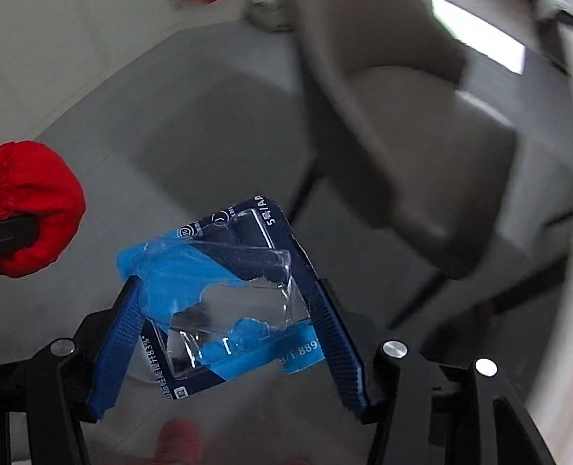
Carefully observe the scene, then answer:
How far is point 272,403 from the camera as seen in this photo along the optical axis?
78.8 centimetres

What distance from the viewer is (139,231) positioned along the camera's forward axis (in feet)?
3.179

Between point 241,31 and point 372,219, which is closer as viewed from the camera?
point 372,219

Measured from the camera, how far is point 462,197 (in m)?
0.544

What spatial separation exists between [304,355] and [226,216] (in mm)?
67

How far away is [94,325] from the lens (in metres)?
0.080

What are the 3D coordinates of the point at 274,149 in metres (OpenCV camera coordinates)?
(-0.039, -0.287, 1.126)

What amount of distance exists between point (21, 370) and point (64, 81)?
4.994 feet

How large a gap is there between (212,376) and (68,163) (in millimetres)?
1289

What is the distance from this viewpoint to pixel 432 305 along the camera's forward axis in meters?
0.899

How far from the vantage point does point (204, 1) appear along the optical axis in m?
1.482

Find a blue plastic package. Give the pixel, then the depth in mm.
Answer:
(224,291), 127 mm

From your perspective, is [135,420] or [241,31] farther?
[241,31]

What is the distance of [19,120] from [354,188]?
1356 mm

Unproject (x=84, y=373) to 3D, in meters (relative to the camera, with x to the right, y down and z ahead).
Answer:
(-0.047, 0.036, 0.065)

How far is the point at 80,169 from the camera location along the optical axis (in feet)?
3.473

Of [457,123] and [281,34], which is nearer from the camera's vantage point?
[457,123]

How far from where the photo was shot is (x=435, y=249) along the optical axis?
509mm
